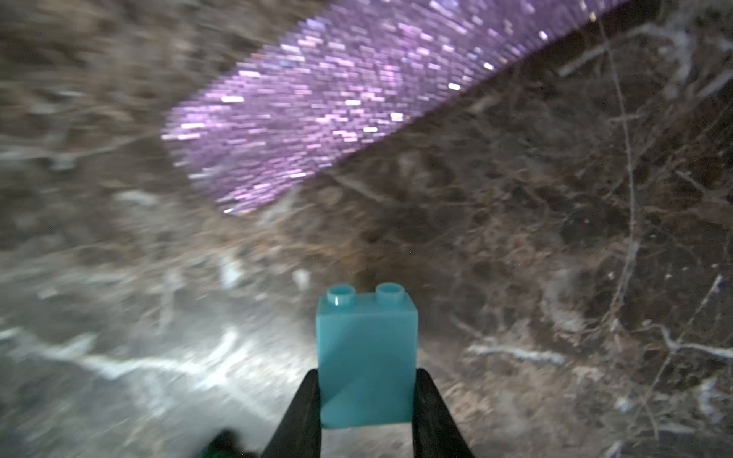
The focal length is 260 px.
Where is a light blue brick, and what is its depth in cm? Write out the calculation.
Position in the image: (365, 325)
Endpoints: (318, 357), (416, 353)
Size in the image = sqrt((416 - 318)**2 + (357 - 353)**2) = 98 px
Actual size ~ 3.1 cm
Distance = focal length * actual size / size in the image = 260 * 3.1 / 98 = 8.2 cm
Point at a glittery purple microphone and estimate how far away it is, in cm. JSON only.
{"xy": [372, 62], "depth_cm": 7.0}
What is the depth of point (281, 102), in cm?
7.2
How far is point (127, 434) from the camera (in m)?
0.12
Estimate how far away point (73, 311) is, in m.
0.11
